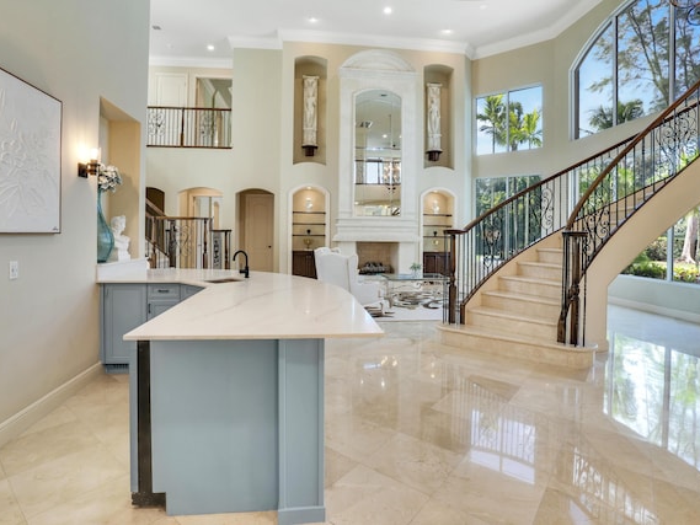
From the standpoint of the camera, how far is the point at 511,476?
2.26 m

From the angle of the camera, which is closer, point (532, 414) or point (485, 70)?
point (532, 414)

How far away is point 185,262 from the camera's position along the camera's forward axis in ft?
25.5

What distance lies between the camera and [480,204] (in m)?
10.5

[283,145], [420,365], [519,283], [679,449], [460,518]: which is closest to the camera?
[460,518]

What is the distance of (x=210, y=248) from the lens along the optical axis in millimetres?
7123

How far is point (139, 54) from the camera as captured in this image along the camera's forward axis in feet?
14.3

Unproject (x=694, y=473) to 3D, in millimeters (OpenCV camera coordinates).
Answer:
(1928, 1185, 2302)

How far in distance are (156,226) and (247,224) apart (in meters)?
3.99

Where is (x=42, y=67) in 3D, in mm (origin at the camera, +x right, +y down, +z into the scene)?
(-2208, -1404, 2852)

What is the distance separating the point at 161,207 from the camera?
998 centimetres

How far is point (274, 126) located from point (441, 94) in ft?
14.2

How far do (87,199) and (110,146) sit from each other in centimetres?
116

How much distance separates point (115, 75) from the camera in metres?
3.89

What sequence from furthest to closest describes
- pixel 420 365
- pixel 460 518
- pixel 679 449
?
pixel 420 365 > pixel 679 449 > pixel 460 518

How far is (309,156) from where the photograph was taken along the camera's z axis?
9.93 m

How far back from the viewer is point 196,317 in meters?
1.95

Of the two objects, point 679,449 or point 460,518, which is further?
point 679,449

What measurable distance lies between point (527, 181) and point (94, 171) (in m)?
9.13

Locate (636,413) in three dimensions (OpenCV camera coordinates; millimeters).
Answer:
(2178, 1151, 3116)

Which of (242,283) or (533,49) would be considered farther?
(533,49)

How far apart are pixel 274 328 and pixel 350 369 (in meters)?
2.50

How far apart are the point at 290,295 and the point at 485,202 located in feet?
28.9
